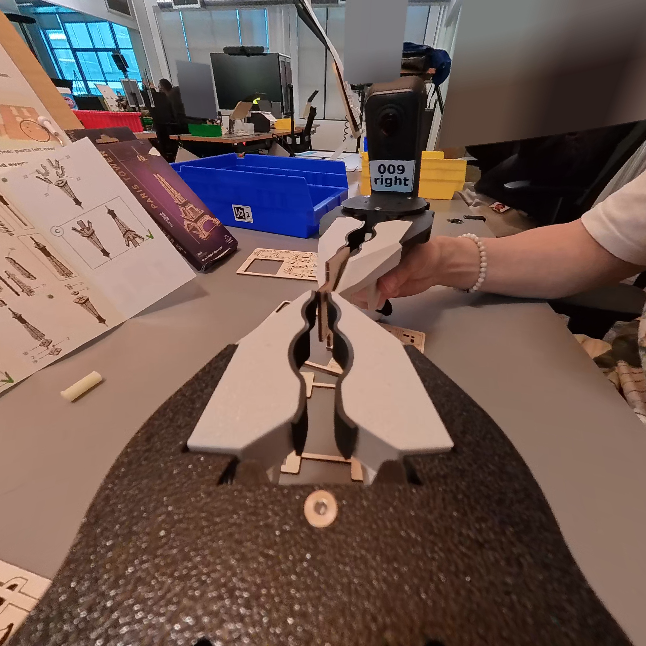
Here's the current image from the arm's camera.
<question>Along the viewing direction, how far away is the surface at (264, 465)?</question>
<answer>68 mm, roughly.</answer>
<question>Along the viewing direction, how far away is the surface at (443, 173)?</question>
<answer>745 mm, roughly.</answer>
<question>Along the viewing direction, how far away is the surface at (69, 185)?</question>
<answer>269 mm, roughly.</answer>
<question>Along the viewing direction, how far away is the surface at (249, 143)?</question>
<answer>3393 mm, roughly.</answer>
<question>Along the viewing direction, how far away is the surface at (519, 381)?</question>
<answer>241 mm, roughly.</answer>
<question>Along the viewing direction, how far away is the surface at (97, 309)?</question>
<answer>275 mm, roughly.</answer>
